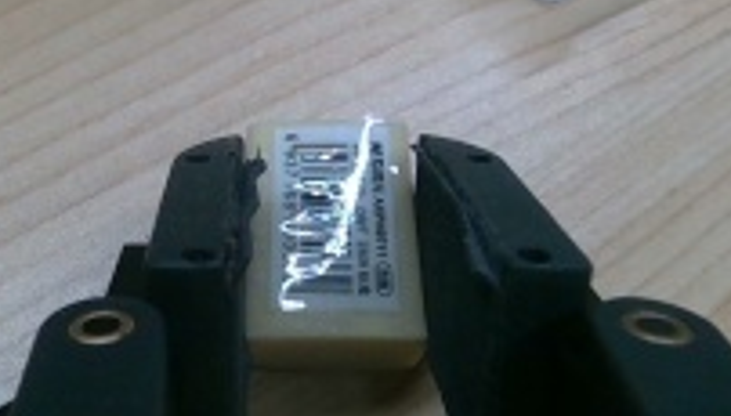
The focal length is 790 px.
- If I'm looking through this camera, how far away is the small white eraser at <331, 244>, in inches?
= 3.5
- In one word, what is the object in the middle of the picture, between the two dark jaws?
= Eraser
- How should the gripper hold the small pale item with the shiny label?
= Squeeze it gently by its two long sides, just firmly enough that it doesn't slip.
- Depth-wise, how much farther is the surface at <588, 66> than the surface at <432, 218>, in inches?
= 2.0
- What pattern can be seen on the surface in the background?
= light wood grain
